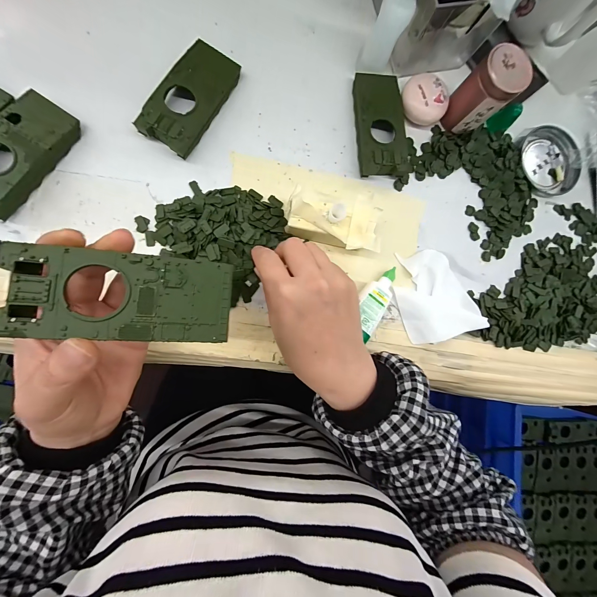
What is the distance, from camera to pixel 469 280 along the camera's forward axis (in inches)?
11.63

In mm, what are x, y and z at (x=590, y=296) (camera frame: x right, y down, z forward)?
(337, -2, 311)

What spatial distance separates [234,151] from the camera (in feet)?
0.853

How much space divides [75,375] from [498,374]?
35.9 centimetres

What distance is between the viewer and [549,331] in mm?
296

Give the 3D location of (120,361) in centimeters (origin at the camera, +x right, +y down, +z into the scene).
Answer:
(-12.9, 4.6, 19.5)

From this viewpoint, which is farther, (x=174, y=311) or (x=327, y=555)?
(x=327, y=555)

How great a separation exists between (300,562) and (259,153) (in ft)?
1.050

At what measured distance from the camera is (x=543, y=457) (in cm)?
59.5

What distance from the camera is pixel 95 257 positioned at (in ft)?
0.447

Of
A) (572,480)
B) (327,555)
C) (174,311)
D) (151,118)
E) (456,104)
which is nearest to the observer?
(174,311)

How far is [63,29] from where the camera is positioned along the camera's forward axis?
0.246 meters

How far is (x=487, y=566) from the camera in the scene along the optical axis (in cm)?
19.5

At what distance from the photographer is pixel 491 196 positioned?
0.299m

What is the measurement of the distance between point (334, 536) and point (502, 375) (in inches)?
9.17

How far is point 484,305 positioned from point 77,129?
42.4 centimetres

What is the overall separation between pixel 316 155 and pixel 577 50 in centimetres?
31.8

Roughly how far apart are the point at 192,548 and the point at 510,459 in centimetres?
63.7

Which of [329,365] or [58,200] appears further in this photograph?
[58,200]

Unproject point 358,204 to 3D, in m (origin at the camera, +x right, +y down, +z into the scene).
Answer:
(0.054, -0.084, 0.243)

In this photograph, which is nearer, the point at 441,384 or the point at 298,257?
the point at 298,257

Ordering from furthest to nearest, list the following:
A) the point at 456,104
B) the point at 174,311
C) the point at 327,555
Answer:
the point at 456,104, the point at 327,555, the point at 174,311

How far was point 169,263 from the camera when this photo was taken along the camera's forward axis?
14.5 cm
